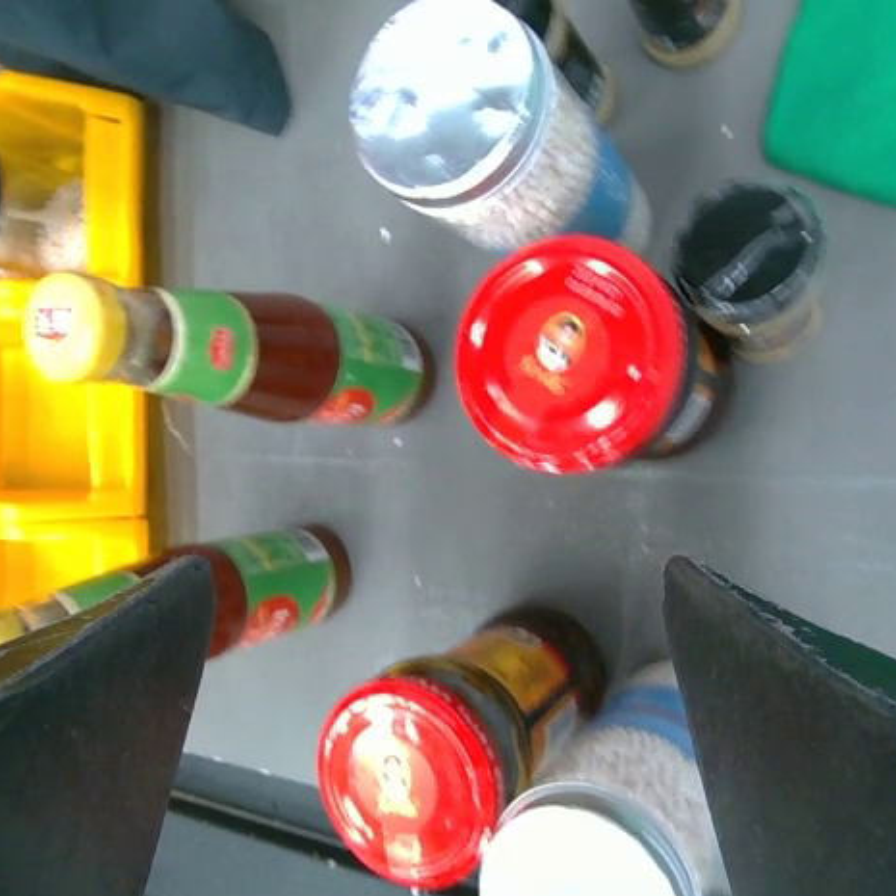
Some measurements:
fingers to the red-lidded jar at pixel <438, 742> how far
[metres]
~0.102 metres
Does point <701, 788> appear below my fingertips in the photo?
yes
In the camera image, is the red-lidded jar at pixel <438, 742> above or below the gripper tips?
below
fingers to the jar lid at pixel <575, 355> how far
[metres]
~0.085 metres
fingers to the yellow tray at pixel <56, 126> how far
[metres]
~0.433 metres
